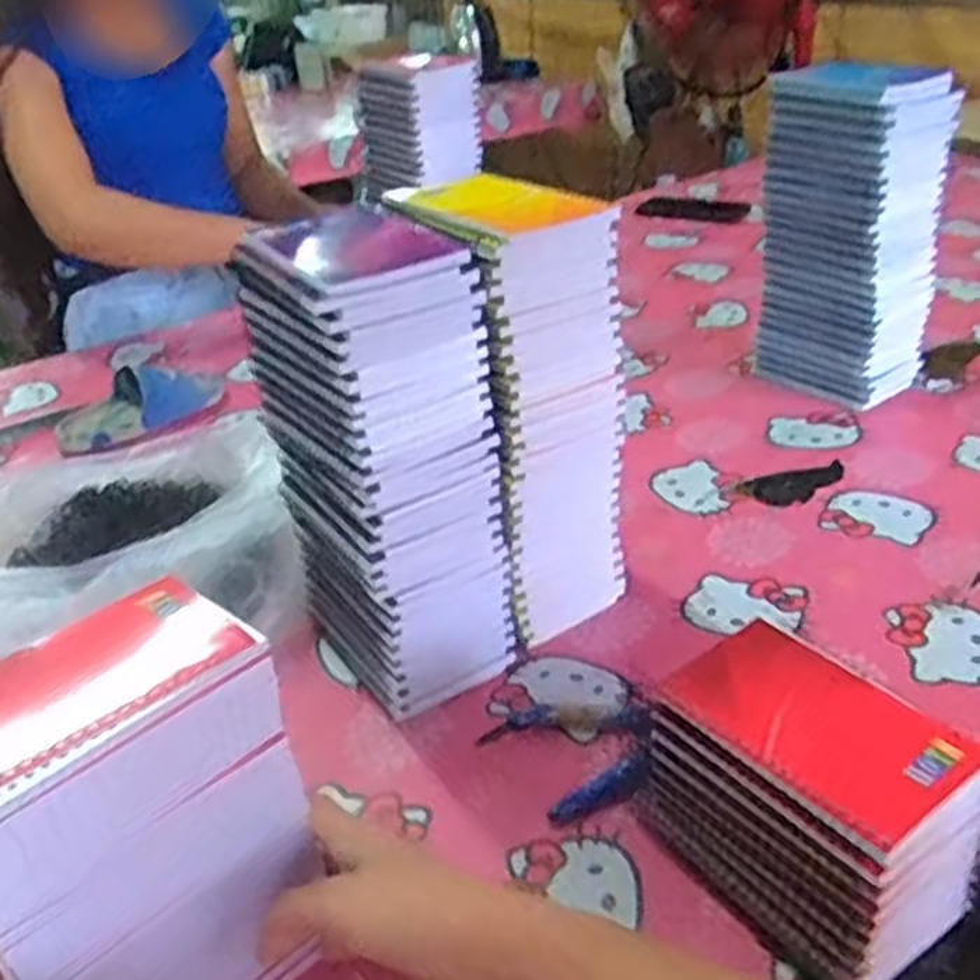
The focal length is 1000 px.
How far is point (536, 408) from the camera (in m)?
0.603
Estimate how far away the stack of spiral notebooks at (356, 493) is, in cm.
60.8
